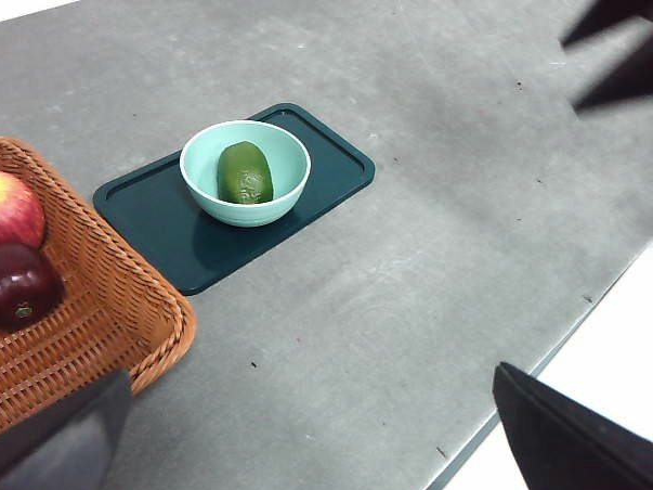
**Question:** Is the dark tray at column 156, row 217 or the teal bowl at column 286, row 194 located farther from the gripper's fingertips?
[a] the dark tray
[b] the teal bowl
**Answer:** a

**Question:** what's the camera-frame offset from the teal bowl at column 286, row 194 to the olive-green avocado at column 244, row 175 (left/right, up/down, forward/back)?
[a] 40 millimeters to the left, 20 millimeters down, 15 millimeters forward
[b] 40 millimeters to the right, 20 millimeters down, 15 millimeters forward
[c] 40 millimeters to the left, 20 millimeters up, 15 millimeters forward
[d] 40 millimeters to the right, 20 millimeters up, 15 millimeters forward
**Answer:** c

